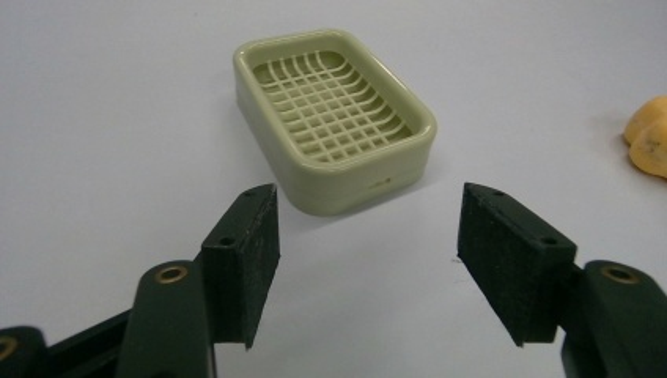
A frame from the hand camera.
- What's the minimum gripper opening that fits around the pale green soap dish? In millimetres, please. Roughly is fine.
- 88mm
